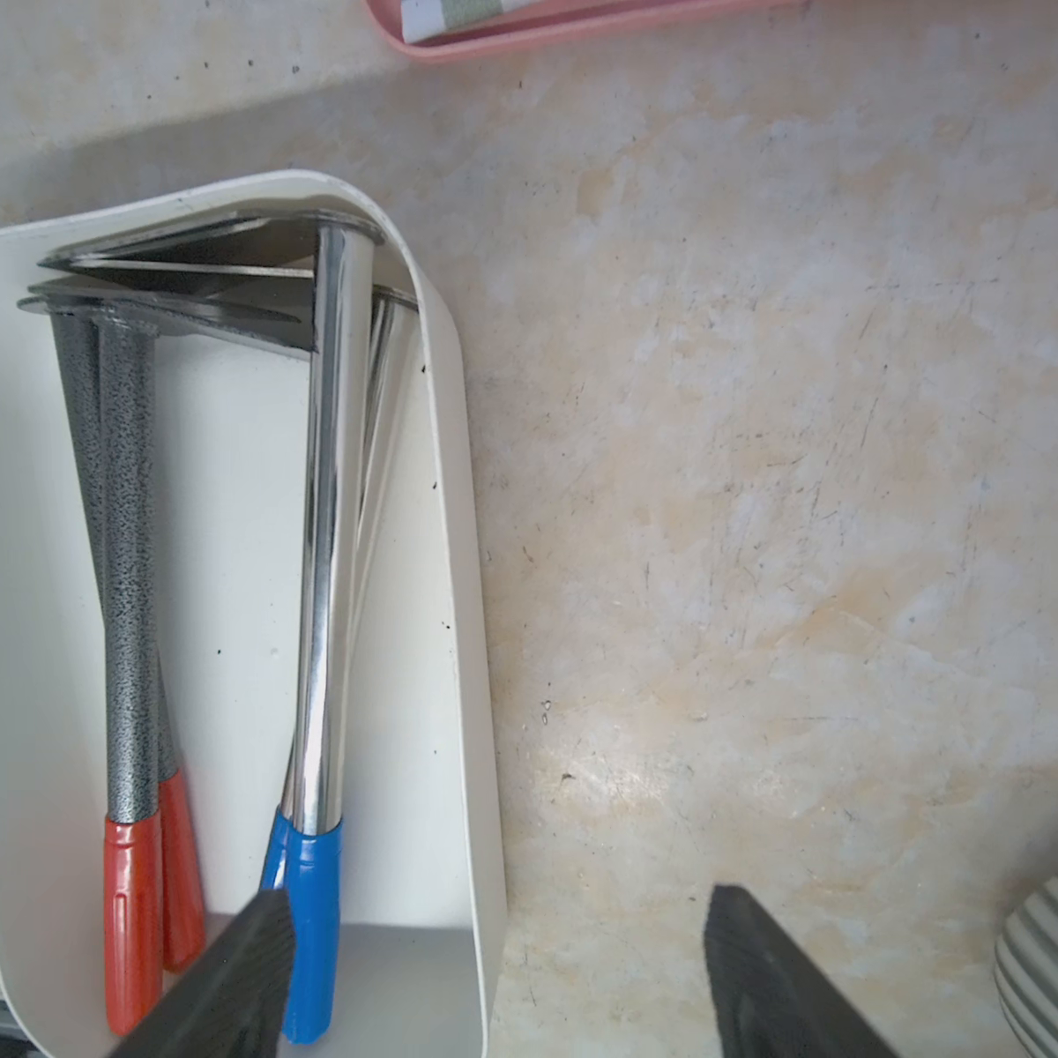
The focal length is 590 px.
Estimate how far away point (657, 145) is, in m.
0.25
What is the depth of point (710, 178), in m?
0.25
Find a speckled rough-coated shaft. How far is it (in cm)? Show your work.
Position in the image: (123, 336)
Endpoints: (126, 319), (137, 821)
Size in pixels = √((137 − 126)² + (821 − 319)²) = 502 px
Real size ≈ 22.4 cm
Depth = focal length × real size ÷ size in pixels = 590 × 22.4 ÷ 502 = 26.3 cm
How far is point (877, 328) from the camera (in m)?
0.24
